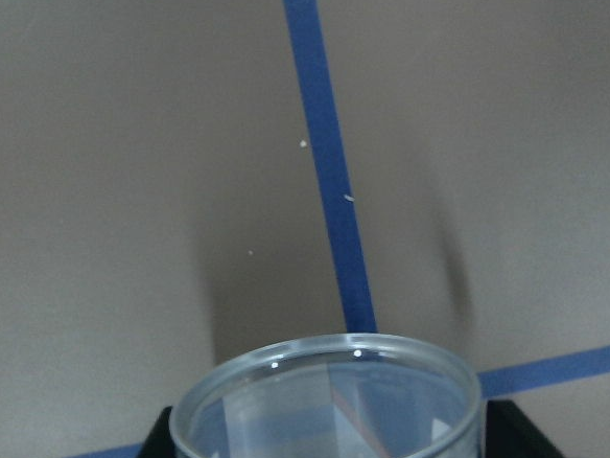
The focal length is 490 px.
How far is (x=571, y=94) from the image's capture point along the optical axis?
16.9 centimetres

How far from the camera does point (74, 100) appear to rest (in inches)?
6.24

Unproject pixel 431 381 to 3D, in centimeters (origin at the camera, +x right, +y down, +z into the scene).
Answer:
(4.3, 5.2, 16.5)

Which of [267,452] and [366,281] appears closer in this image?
[267,452]

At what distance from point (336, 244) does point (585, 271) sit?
0.298ft

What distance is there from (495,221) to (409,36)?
0.070 metres

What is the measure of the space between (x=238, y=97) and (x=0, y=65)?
0.253ft

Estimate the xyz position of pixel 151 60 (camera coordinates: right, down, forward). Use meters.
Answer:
(-0.050, -0.055, 0.159)

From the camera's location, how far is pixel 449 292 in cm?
17.2

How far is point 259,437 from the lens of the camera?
15.0cm

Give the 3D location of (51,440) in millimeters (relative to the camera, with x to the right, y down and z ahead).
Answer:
(-89, 74, 168)

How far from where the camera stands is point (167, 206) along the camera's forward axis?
0.163m

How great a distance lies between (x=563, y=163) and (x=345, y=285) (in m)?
0.088

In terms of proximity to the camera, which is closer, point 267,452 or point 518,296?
point 267,452

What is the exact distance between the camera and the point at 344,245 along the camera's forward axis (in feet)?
0.555

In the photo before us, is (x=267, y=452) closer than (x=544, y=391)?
Yes

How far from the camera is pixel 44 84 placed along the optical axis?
157 millimetres

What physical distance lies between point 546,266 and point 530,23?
3.30 inches

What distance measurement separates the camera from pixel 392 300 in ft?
0.563

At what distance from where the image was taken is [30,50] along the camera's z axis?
0.512 ft

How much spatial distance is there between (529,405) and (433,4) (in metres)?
0.146
